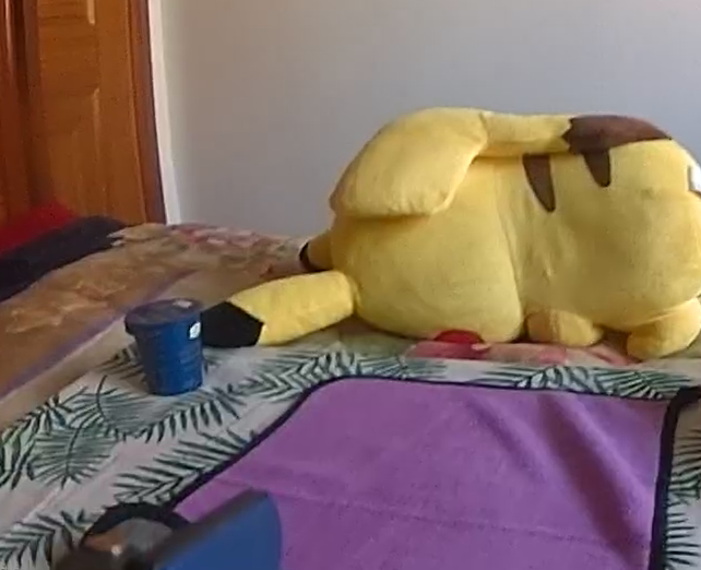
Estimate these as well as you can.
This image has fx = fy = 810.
Question: hey which is further back, the point at <293, 9> or the point at <544, 416>
Answer: the point at <293, 9>

Question: hey which is further back, the point at <542, 188> or the point at <63, 131>
Answer: the point at <63, 131>

Question: hey which is further back, the point at <138, 0> or the point at <319, 526>
Answer: the point at <138, 0>

Question: Determine whether the point at <152, 491> is positioned at a distance of less than 0.2 m from the camera.
Answer: no

